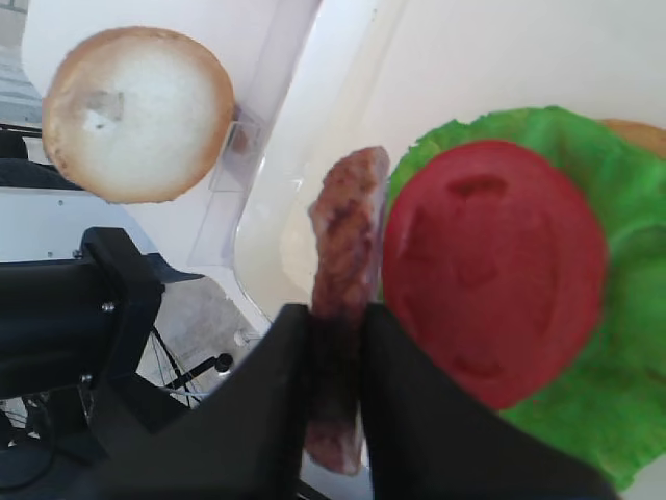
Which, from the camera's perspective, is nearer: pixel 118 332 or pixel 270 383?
pixel 270 383

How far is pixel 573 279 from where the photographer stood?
142 millimetres

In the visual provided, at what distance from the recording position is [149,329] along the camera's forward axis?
425 millimetres

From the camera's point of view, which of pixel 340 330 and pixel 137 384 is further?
pixel 137 384

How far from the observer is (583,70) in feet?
0.556

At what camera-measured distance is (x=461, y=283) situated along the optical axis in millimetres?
167

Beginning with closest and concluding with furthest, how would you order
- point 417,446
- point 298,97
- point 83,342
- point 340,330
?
1. point 417,446
2. point 340,330
3. point 298,97
4. point 83,342

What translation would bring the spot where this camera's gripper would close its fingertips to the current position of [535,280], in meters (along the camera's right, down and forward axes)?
(0.059, -0.011, 0.027)

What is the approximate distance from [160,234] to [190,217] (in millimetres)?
45

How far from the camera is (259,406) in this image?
0.076 m

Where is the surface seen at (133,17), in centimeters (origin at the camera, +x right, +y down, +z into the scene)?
(-16.1, -17.3, 40.8)

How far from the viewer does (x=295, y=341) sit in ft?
0.321

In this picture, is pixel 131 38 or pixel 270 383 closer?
pixel 270 383

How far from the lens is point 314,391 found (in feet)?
0.376

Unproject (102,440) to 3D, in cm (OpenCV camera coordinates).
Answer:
(-19.3, 17.0, 42.4)

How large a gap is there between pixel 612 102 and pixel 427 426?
0.456 feet

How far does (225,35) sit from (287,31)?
89mm

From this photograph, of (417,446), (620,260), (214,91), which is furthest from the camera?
(214,91)

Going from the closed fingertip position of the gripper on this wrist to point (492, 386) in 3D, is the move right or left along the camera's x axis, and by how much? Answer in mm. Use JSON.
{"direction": "right", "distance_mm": 49}

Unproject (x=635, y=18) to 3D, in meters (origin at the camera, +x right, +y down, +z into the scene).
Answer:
(0.093, -0.067, 0.159)

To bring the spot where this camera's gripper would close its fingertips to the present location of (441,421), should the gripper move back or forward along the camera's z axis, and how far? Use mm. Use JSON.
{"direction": "back", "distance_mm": 51}

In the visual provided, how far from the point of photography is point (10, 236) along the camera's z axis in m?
0.941

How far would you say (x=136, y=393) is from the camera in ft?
1.385

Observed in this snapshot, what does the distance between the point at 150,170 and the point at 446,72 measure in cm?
16.8

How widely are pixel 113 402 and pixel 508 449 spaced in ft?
1.378

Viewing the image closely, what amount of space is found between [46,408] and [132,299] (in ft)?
0.452

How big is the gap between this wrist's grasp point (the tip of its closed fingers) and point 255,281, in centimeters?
15.2
